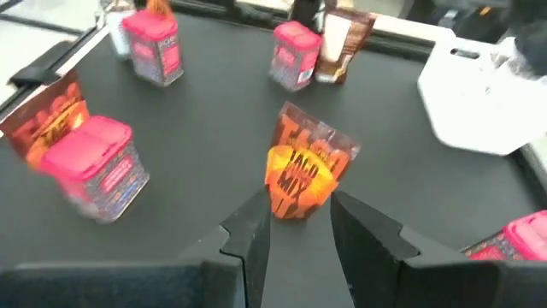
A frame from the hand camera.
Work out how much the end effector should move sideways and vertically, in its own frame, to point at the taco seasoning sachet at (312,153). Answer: It's 0.9 inches right and 1.3 inches down.
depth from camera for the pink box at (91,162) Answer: Roughly 9.1 inches from the viewpoint.
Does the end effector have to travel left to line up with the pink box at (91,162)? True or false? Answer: true
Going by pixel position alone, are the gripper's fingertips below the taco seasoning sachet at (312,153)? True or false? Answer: True.
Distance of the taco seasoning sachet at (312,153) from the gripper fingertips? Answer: My estimate: 5.9 inches.
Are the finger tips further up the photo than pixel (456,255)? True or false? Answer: True.
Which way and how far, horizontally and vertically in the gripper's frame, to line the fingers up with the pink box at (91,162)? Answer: It's 6.5 inches left and 1.2 inches down in the gripper's frame.
